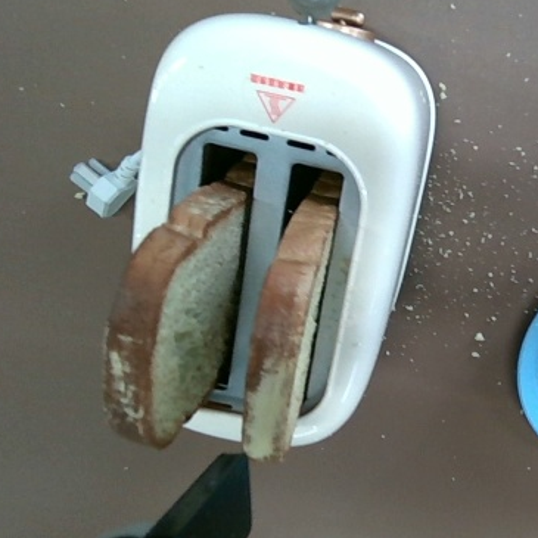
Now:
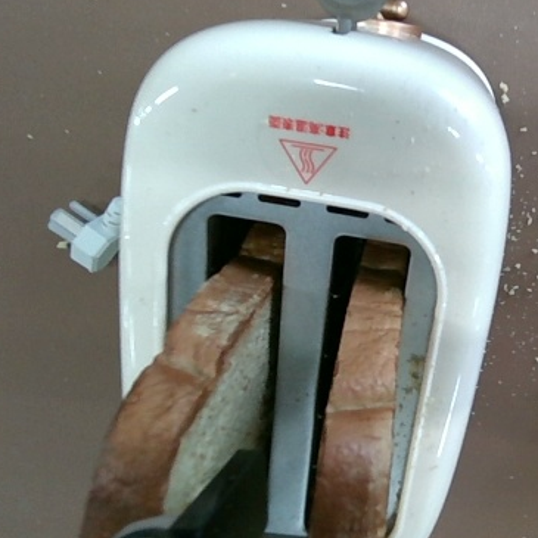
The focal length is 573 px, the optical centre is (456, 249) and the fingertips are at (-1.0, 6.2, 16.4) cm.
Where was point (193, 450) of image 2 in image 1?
[183, 282]
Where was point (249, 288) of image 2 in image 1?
[229, 195]
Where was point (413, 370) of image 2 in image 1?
[342, 267]
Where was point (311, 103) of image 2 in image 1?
[280, 67]
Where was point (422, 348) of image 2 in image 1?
[349, 250]
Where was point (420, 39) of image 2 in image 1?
[373, 41]
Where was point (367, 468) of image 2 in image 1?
[294, 288]
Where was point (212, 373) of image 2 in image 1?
[200, 235]
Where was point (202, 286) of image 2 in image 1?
[196, 189]
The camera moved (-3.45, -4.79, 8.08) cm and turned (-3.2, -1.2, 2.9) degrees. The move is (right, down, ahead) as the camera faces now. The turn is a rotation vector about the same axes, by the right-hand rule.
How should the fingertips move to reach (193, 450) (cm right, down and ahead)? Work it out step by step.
Same point in image 1: (183, 282)
Lens distortion: small
Without the rotation = (183, 282) rotated by (3.2, 1.2, -2.9) degrees = (199, 263)
Disparity in y = 263 - 450 = -187 px
Pixels from centre = 263 - 249 = 14 px
Depth = (focal length · move down - pixels from centre · move ahead) / disparity = (573 · (-4.79) - 14 · 8.08) / (-187) = (-2744.67 - 113.12) / (-187) = -2857.79 / (-187) = 15.3 cm
Right of the camera = (x - centre x) · depth / focal length = (193 - 456) · 15.3 / 573 = -7.0 cm
Down from the camera = (y - centre y) · depth / focal length = (450 - 249) · 15.3 / 573 = 5.4 cm
From the fingertips = (right, down, depth) - fingertips = (-7.0, 5.4, 15.3) - (-1.0, 6.2, 16.4) = (-6.0, -0.8, -1.1) cm
Between the fingers? no
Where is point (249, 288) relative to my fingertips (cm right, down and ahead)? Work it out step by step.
Same point in image 1: (229, 195)
Lens distortion: small
Without the rotation = (229, 195) rotated by (3.2, 1.2, -2.9) degrees = (238, 174)
Disparity in y = 174 - 288 = -114 px
Pixels from centre = 174 - 249 = -75 px
Depth = (focal length · move down - pixels from centre · move ahead) / disparity = (573 · (-4.79) - (-75) · 8.08) / (-114) = (-2744.67 - (-606)) / (-114) = -2138.67 / (-114) = 18.8 cm
Right of the camera = (x - centre x) · depth / focal length = (249 - 456) · 18.8 / 573 = -6.8 cm
Down from the camera = (y - centre y) · depth / focal length = (288 - 249) · 18.8 / 573 = 1.3 cm
From the fingertips = (right, down, depth) - fingertips = (-6.8, 1.3, 18.8) - (-1.0, 6.2, 16.4) = (-5.8, -4.9, 2.4) cm
Between the fingers? no
